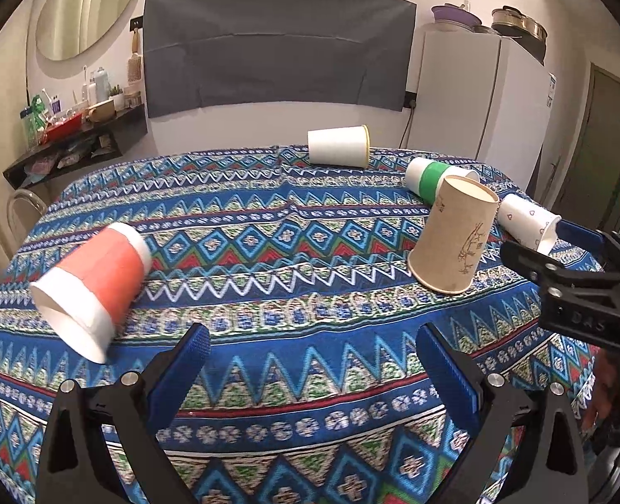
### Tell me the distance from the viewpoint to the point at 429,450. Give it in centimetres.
10.4

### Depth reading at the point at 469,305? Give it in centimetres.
19.4

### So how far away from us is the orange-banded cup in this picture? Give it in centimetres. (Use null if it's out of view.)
11.2

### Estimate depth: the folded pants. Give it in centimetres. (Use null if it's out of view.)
null

